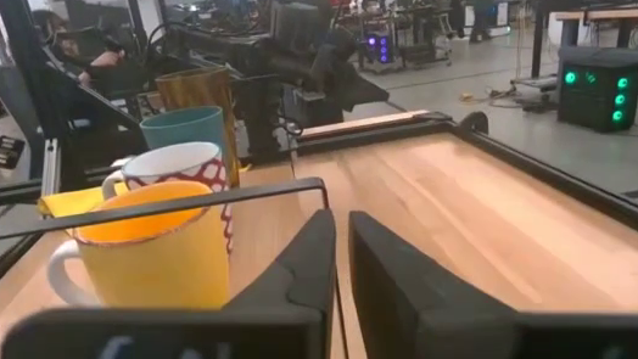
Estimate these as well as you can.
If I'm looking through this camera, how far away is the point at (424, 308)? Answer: 6.1 cm.
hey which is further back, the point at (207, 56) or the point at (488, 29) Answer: The point at (488, 29).
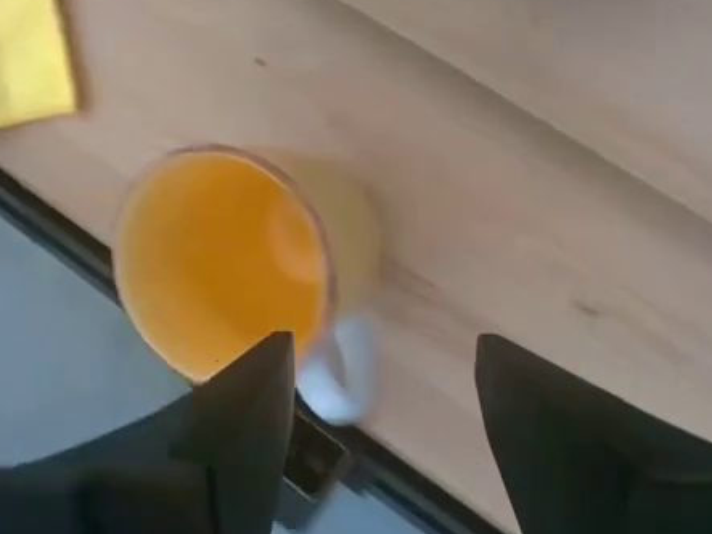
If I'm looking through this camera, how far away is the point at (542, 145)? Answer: 23.1 cm.
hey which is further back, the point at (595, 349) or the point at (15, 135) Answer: The point at (15, 135).
